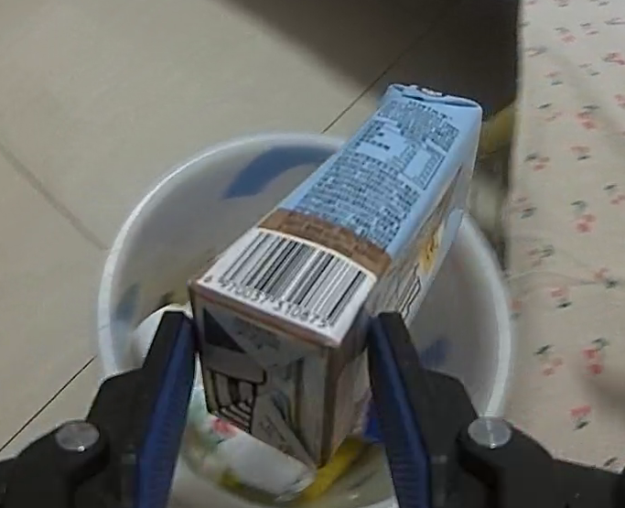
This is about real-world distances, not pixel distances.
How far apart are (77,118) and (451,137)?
0.567 metres

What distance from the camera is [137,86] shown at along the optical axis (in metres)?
0.644

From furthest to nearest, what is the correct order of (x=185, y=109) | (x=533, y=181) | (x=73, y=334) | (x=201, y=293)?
1. (x=185, y=109)
2. (x=73, y=334)
3. (x=533, y=181)
4. (x=201, y=293)

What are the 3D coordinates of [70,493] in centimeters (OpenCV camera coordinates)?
(-3.2, 3.4, 6.7)

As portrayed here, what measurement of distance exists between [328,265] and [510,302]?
17.0 centimetres

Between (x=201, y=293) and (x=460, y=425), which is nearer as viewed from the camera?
(x=460, y=425)

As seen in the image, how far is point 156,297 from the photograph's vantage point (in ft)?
0.980

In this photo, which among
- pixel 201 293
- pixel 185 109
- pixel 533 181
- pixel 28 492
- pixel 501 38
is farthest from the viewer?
pixel 501 38

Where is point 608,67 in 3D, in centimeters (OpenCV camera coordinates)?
(20.9, -12.4, 33.9)

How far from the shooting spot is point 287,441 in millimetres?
129

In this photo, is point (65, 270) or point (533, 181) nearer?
point (533, 181)

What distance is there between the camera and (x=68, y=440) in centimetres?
7.5

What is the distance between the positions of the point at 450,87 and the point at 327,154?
534 mm

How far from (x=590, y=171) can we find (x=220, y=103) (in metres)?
0.471

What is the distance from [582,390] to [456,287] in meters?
0.083

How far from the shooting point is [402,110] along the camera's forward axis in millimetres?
158

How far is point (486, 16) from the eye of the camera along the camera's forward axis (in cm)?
83.5

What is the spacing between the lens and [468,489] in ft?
0.240

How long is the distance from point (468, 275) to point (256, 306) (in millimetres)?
180

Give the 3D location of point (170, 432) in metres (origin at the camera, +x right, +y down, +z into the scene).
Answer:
(-0.023, 0.031, 0.090)

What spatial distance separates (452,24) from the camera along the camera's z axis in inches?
31.89

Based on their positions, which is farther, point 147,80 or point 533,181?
point 147,80

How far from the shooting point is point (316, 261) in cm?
11.5
